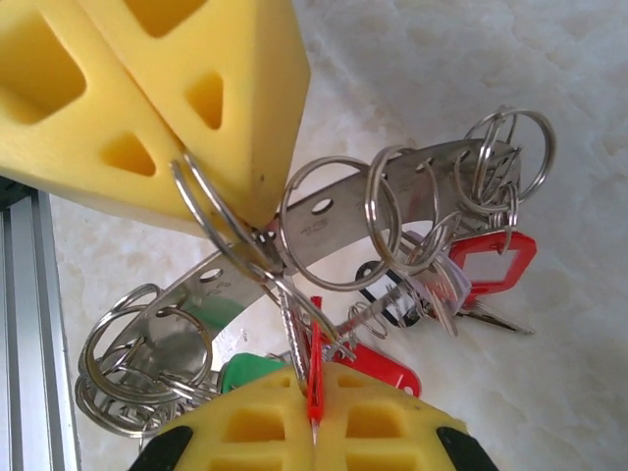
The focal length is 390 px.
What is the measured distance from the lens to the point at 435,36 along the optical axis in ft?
0.959

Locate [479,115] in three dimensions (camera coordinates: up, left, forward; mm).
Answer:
(83, -111, 257)

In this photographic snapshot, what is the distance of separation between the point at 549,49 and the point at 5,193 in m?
0.447

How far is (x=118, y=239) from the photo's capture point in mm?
295

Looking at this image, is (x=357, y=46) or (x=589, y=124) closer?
(x=589, y=124)

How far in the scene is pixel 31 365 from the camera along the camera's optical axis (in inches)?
10.73

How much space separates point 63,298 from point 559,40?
0.402 meters

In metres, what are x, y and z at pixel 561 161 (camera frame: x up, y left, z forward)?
(0.047, -0.150, 0.231)

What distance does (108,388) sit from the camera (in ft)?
0.330

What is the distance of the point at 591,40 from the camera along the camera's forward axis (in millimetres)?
257

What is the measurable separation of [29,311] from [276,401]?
0.305 m

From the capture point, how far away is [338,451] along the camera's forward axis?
0.189 ft

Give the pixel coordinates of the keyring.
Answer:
(324,231)

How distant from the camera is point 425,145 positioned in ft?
0.850

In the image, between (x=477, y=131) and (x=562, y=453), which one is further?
(x=477, y=131)

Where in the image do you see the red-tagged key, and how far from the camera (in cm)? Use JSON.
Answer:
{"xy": [315, 379], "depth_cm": 7.4}

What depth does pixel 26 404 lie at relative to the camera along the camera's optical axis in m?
0.261

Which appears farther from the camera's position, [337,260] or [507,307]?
[337,260]

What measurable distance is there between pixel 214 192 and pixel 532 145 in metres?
0.249
